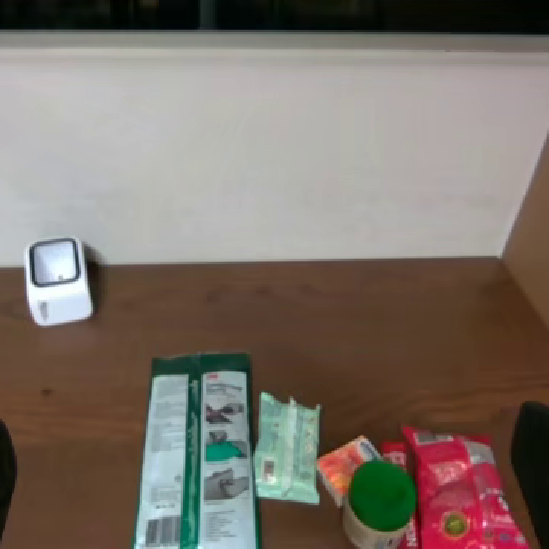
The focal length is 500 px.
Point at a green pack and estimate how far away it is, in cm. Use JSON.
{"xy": [197, 502], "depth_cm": 55.1}
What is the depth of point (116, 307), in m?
0.809
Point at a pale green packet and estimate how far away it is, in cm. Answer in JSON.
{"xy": [284, 456], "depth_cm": 59.7}
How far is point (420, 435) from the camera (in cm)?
62.0
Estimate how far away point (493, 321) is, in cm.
81.4
